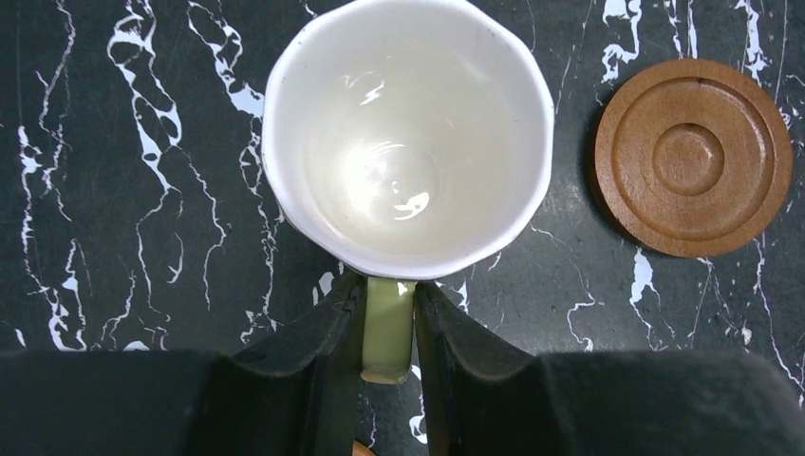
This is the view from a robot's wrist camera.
**Question:** Would the gripper have to move left to line up with the dark brown coaster seen at x=694, y=161?
**Answer:** no

**Question:** Is the yellow-green mug a place that the dark brown coaster seen at x=694, y=161 reaches by moving closer to the camera or farther from the camera?
**Answer:** closer

**Question:** The dark brown coaster seen at x=694, y=161 stays where it is. Does the yellow-green mug need to be moved left or right to reach it?
**Answer:** right

